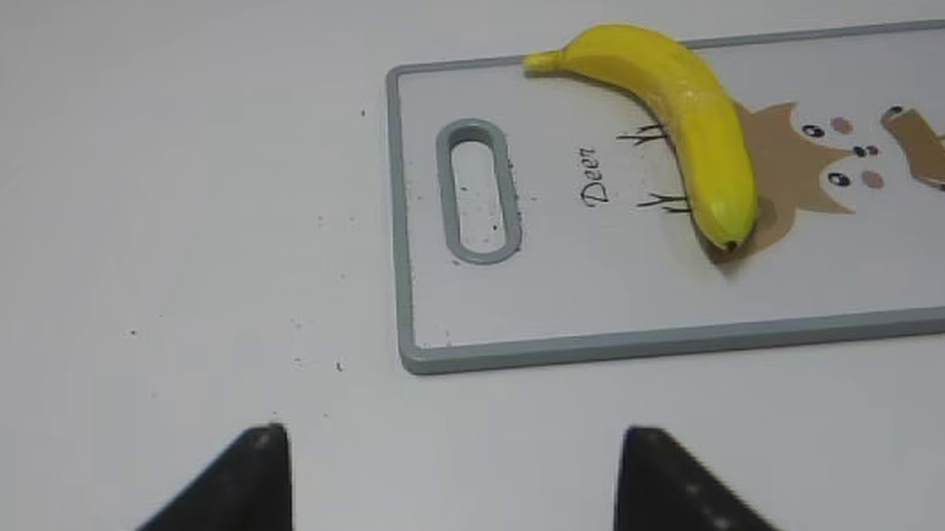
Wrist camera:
Prompt: For alignment with the board located at <609, 344>, would you move the gripper left or right?
A: left
B: right
Response: B

